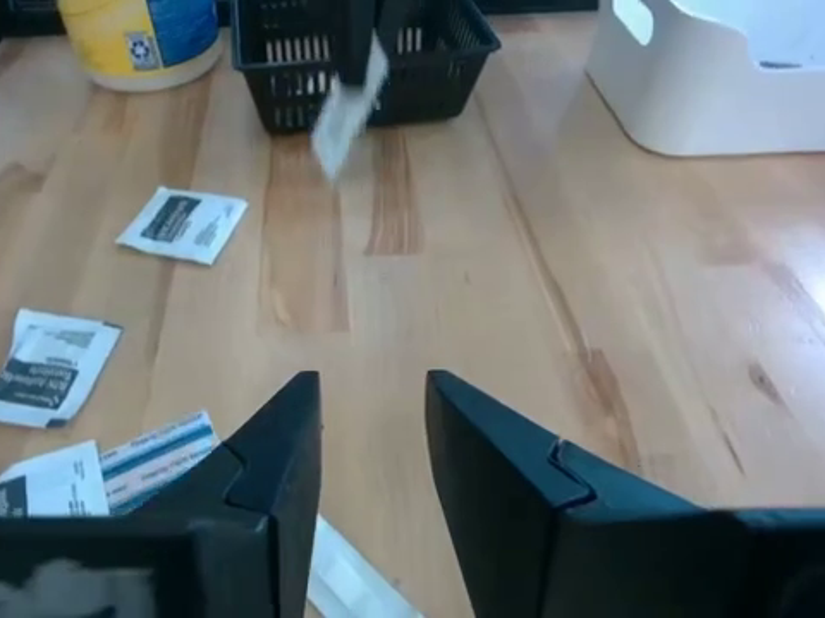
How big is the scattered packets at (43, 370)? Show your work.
True span: about 5.6 cm
Opposite edges: (12, 425), (74, 316)
Apparent span = sqrt((74 - 12)^2 + (425 - 316)^2) = 125 px
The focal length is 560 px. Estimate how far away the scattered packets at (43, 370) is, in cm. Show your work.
Depth = focal length * true span / apparent span = 560 * 5.6 / 125 = 25.1 cm
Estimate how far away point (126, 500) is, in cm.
20.6
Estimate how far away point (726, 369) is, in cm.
23.6
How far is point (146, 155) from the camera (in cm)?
35.0
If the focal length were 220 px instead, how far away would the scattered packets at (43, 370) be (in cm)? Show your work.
Depth = focal length * true span / apparent span = 220 * 5.6 / 125 = 9.9 cm
